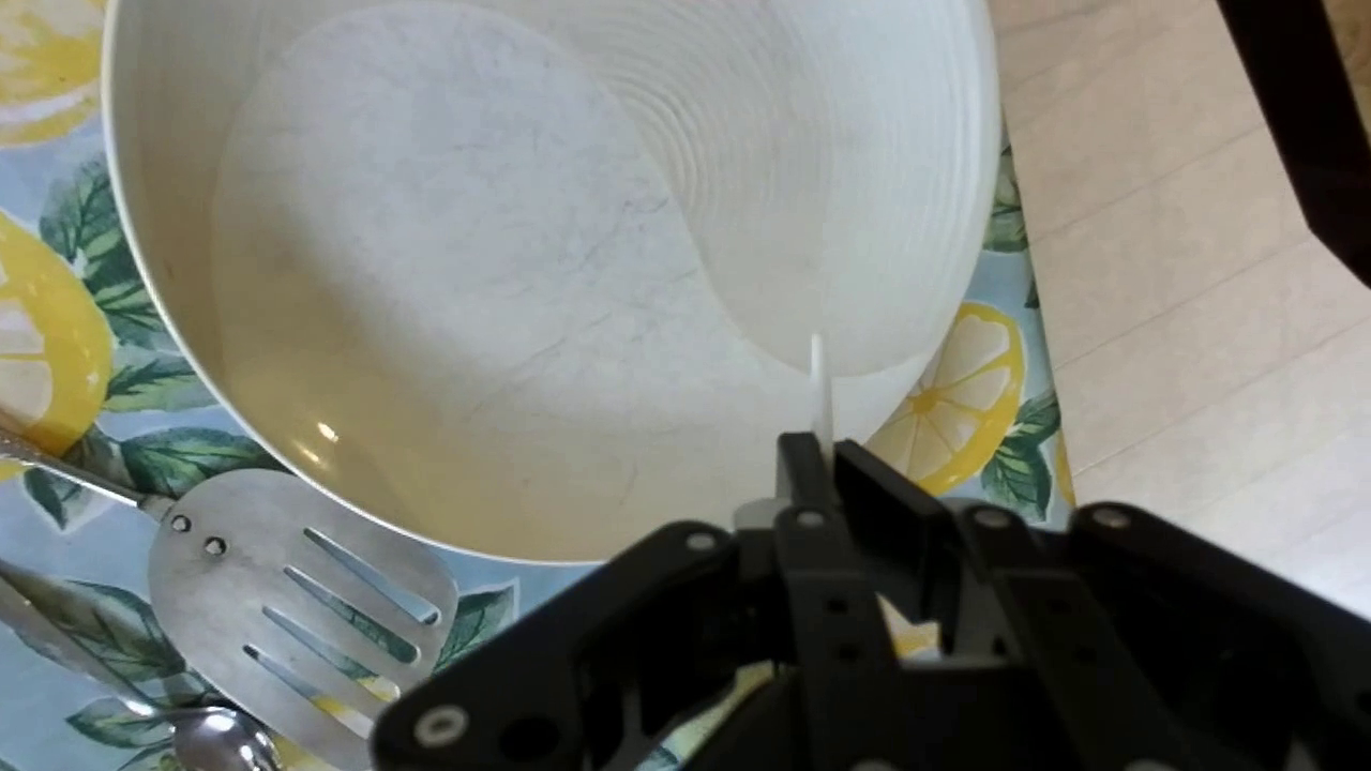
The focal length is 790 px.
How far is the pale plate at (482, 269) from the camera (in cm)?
20.6
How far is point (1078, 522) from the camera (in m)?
0.124
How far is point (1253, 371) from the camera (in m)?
1.390
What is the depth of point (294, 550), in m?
0.232
